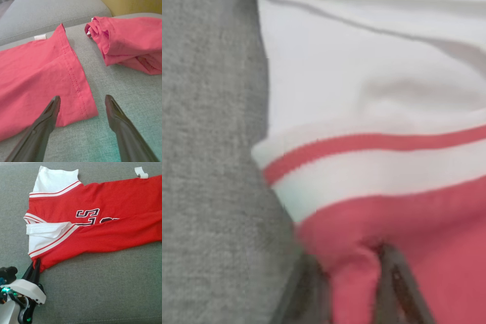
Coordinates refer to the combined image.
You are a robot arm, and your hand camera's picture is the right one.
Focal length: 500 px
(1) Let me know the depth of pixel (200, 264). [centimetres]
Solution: Around 9 centimetres.
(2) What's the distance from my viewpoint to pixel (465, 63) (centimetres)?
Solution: Roughly 14 centimetres.
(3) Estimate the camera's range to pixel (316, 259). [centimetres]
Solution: It's 9 centimetres away.
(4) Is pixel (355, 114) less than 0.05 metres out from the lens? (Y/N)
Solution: N
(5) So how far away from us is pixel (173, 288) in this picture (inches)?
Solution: I'd say 4 inches.
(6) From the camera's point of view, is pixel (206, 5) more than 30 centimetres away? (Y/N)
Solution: N
